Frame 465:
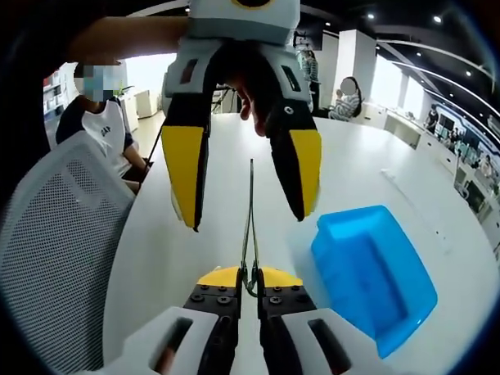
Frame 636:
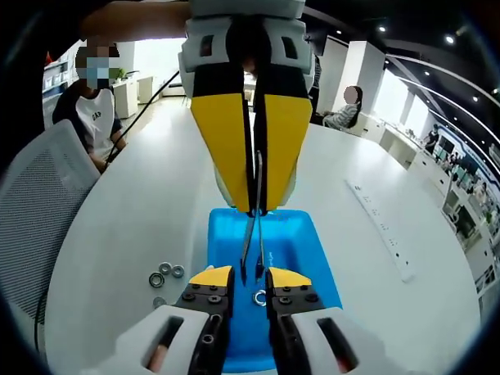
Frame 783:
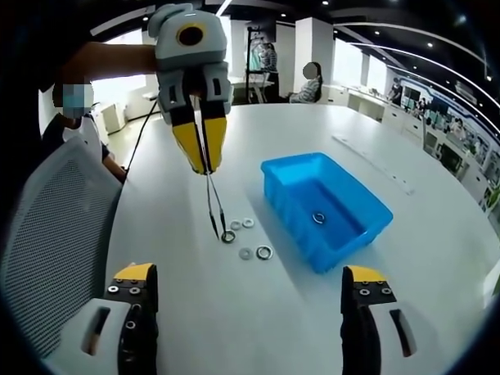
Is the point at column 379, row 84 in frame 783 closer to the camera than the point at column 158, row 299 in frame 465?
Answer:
No
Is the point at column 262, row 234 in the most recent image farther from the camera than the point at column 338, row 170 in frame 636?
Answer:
No
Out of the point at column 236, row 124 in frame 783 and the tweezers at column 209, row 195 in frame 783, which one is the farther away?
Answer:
point at column 236, row 124 in frame 783
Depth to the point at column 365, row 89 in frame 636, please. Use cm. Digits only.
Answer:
289.1
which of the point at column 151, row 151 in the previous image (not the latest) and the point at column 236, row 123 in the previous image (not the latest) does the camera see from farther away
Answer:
point at column 151, row 151 in the previous image (not the latest)
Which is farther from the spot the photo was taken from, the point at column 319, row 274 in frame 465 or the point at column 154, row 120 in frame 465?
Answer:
point at column 154, row 120 in frame 465
